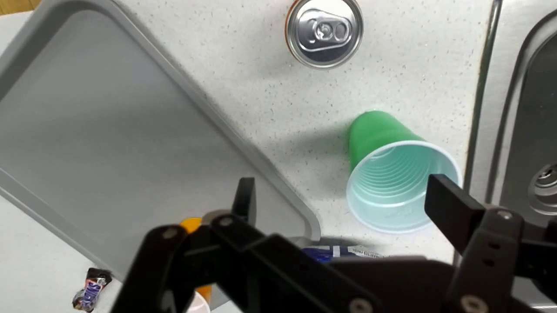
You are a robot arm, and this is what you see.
- Could you estimate how far the spot at (31, 253) is from the camera?
- 19.1 inches.
- How much distance separates the camera from the spot at (336, 107)?
- 14.0 inches.
- Please report the distance between the lens and the spot at (435, 215).
- 6.0 inches.
- Please report the distance between the lens and the spot at (109, 105).
- 14.4 inches.
- What distance separates the spot at (497, 27) from the camera?
- 12.1 inches.
